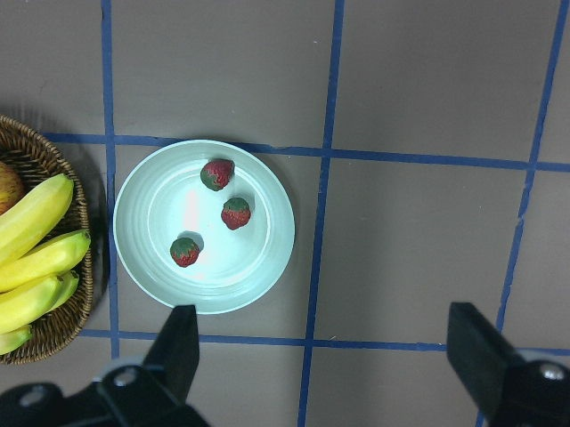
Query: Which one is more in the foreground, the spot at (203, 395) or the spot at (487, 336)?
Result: spot at (487, 336)
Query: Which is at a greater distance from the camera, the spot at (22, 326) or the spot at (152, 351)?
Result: spot at (22, 326)
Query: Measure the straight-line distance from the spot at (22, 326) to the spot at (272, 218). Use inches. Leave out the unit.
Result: 11.1
